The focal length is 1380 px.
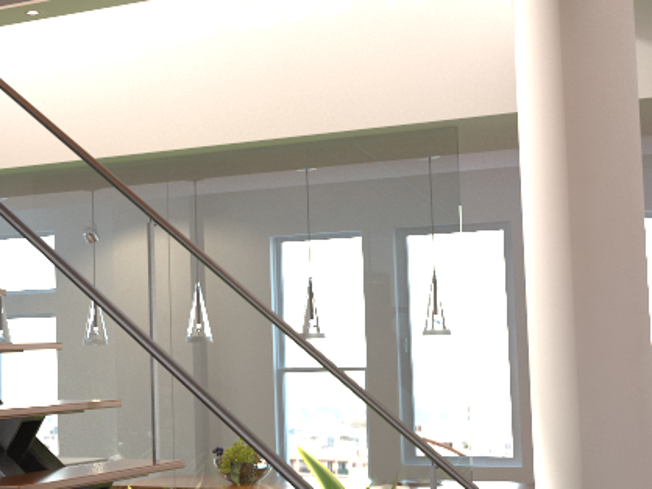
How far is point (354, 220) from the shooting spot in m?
5.19

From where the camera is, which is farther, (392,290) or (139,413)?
(139,413)

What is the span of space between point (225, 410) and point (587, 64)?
163cm

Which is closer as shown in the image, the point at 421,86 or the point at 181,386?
the point at 421,86

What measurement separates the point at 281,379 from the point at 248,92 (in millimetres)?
1094

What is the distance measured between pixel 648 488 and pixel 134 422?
2.31 m

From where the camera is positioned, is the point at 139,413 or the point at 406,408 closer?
the point at 406,408

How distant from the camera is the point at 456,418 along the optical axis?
5.00 m

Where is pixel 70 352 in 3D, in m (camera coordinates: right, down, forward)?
(-1.05, 0.45, 5.66)

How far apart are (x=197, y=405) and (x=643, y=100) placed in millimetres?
2017

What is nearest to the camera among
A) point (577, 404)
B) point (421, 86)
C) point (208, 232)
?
point (577, 404)

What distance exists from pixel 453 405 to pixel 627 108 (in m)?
1.47

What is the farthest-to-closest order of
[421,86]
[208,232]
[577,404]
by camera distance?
[208,232], [421,86], [577,404]

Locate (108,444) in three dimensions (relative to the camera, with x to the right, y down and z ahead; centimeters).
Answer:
(-88, 82, 556)

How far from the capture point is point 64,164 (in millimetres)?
5623

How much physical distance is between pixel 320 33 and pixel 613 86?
149 cm

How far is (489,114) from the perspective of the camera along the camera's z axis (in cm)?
486

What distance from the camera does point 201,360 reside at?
5.41m

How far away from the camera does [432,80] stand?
4.94 meters

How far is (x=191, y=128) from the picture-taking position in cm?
532

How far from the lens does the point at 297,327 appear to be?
5.26 metres

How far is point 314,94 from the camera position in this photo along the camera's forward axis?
5.12m

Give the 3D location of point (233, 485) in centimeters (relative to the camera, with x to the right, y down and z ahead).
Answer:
(-36, 93, 533)
